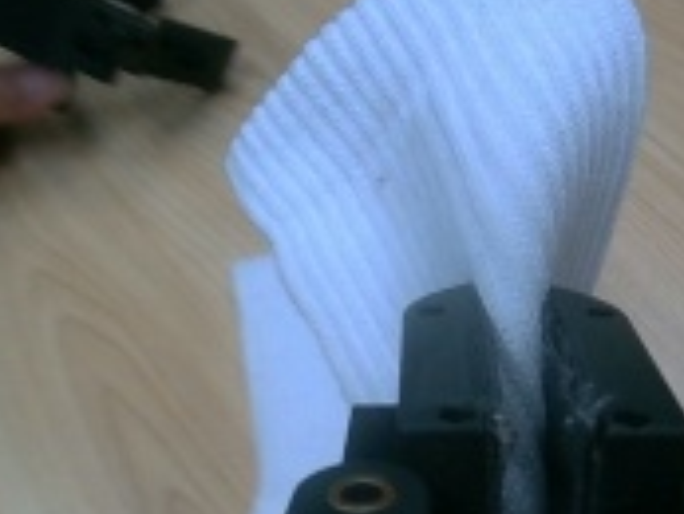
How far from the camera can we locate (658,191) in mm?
301

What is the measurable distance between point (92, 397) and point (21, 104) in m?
0.126

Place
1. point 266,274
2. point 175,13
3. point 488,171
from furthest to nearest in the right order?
point 175,13 > point 266,274 > point 488,171

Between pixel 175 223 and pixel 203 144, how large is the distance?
44 millimetres

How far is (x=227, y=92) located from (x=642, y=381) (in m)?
0.327

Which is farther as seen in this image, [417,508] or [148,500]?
[148,500]

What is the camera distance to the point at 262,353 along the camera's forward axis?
0.288 m

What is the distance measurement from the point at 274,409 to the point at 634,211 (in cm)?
14.2

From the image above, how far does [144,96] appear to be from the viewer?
395 millimetres

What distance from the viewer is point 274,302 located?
300 millimetres

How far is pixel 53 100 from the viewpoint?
354mm

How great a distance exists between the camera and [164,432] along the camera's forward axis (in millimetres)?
277

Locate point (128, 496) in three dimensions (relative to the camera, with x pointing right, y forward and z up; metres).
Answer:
(-0.065, 0.265, -0.074)

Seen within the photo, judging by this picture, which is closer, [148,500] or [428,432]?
[428,432]

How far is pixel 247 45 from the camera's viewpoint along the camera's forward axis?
16.10 inches

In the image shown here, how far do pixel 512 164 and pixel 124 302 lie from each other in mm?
239

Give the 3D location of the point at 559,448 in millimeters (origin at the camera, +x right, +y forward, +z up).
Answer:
(22, 83, -19)

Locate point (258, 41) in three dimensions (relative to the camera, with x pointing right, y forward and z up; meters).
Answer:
(-0.037, 0.409, 0.098)

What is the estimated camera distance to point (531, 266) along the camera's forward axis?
0.098 meters

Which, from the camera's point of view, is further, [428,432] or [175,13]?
[175,13]

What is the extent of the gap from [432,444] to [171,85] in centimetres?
34.6

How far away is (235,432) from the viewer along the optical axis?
10.70 inches

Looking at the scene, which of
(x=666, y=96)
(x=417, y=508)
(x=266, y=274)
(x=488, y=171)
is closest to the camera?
(x=417, y=508)
